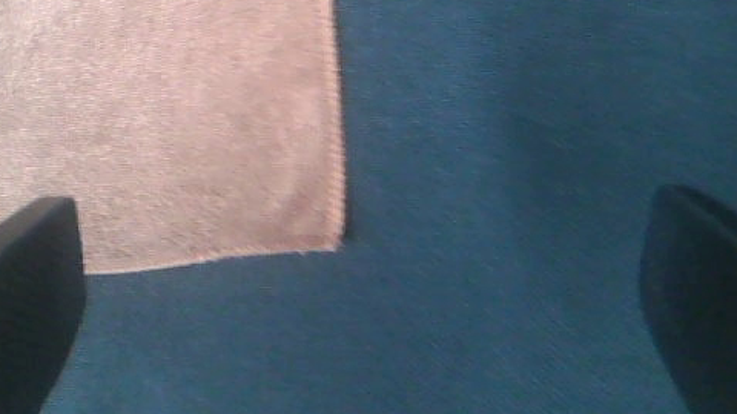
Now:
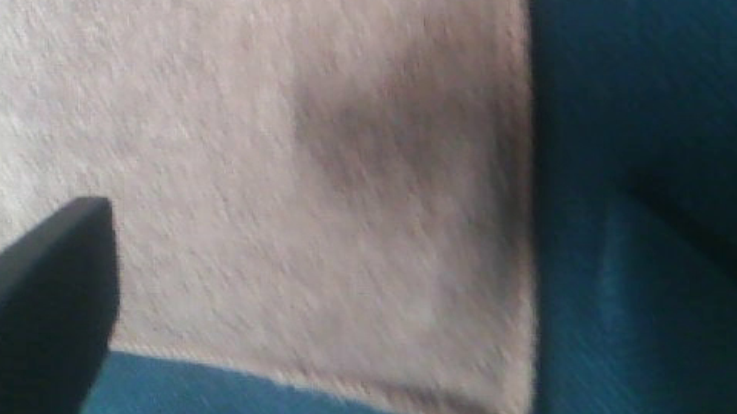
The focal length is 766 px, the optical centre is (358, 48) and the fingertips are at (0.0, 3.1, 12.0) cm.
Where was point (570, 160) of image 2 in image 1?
[356, 93]
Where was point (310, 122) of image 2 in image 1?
[224, 97]
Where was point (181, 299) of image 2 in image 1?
[134, 230]
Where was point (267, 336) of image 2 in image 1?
[192, 238]
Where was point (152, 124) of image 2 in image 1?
[123, 119]
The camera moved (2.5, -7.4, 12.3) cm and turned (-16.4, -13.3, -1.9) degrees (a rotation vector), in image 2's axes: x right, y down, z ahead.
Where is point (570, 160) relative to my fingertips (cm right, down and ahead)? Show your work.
Same point in image 1: (356, 93)
Lens distortion: small
Corrected for the turn = (356, 93) rotated by (16.4, 13.3, 1.9) degrees = (543, -129)
Parallax in y = -129 - 160 = -289 px
Pixels from centre = -129 - 48 = -177 px
Depth = (focal length * move down - pixels from centre * move ahead) / parallax = (766 * (-7.4) - (-177) * 12.3) / (-289) = (-5668.4 - (-2177.1)) / (-289) = -3491.3 / (-289) = 12.1 cm
Right of the camera = (x - centre x) * depth / focal length = (570 - 358) * 12.1 / 766 = 3.3 cm
Down from the camera = (y - centre y) * depth / focal length = (160 - 48) * 12.1 / 766 = 1.8 cm
From the fingertips = (right, down, depth) - fingertips = (3.3, 1.8, 12.1) - (0.0, 3.1, 12.0) = (3.3, -1.3, 0.1) cm
Between the fingers? maybe
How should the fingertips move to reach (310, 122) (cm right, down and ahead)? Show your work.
Same point in image 1: (224, 97)
Lens distortion: small
Corrected for the turn = (224, 97) rotated by (16.4, 13.3, 1.9) degrees = (406, -127)
Parallax in y = -127 - 122 = -249 px
Pixels from centre = -127 - 48 = -175 px
Depth = (focal length * move down - pixels from centre * move ahead) / parallax = (766 * (-7.4) - (-175) * 12.3) / (-249) = (-5668.4 - (-2152.5)) / (-249) = -3515.9 / (-249) = 14.1 cm
Right of the camera = (x - centre x) * depth / focal length = (310 - 358) * 14.1 / 766 = -0.9 cm
Down from the camera = (y - centre y) * depth / focal length = (122 - 48) * 14.1 / 766 = 1.4 cm
From the fingertips = (right, down, depth) - fingertips = (-0.9, 1.4, 14.1) - (0.0, 3.1, 12.0) = (-0.9, -1.7, 2.1) cm
Between the fingers? no
